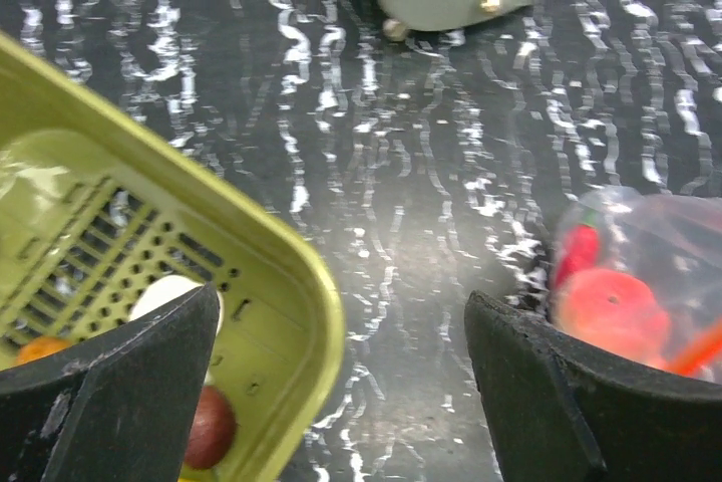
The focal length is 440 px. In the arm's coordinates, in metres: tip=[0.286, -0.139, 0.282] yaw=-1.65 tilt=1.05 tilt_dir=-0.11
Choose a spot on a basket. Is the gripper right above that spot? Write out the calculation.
Basket: at (106, 215)
Where the gripper would land: (335, 308)
Error right in the image ~ -0.211 m
Error up in the image ~ 0.090 m
Image right, in the arm's axes = (cos(yaw), sin(yaw)) = (cos(-1.65), sin(-1.65)) = (-0.079, -0.997)
Image up, in the arm's axes = (-sin(yaw), cos(yaw)) = (0.997, -0.079)
Move = error right * image right + error up * image up = -0.211 * (-0.079, -0.997) + 0.090 * (0.997, -0.079) = (0.106, 0.203) m
Goal = tip + move = (0.286, -0.139) + (0.106, 0.203) = (0.392, 0.064) m
Length of the move = sqrt(0.106**2 + 0.203**2) = 0.229 m
Lined up (within 0.02 m)? 0.229 >= 0.02, so no
